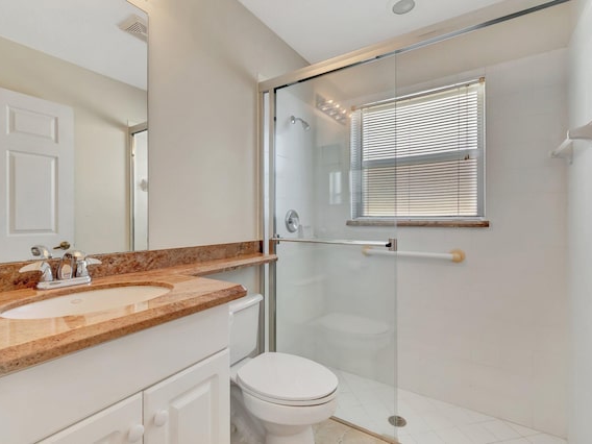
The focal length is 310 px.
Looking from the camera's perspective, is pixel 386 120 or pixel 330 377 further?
pixel 386 120

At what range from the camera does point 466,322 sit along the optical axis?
74.7 inches

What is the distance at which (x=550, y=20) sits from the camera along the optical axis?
1.64 metres

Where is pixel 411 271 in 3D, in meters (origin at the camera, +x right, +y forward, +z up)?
(0.78, 2.07, -0.34)

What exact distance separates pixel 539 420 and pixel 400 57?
2328mm

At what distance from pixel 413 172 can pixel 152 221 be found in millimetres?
1652

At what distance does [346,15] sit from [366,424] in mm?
2385

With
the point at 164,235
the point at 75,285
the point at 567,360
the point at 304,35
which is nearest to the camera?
the point at 75,285

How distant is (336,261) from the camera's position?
76.4 inches

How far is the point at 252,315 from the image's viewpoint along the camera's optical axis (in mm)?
1585

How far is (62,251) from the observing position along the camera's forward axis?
1063 millimetres

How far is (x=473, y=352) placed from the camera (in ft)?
6.15

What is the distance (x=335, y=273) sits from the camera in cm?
196

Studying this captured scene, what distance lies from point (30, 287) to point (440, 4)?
7.66 feet

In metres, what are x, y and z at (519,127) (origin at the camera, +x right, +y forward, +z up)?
(1.27, 1.74, 0.54)

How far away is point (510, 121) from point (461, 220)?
624 mm

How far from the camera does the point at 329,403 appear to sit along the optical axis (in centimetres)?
127

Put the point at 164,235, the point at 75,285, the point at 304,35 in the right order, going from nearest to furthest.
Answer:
the point at 75,285 < the point at 164,235 < the point at 304,35

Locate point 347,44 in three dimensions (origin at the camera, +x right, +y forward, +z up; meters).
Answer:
(0.36, 2.14, 1.24)

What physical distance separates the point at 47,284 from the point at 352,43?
2197mm

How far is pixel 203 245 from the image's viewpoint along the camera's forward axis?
5.12 feet

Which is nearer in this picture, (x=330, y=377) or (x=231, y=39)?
(x=330, y=377)
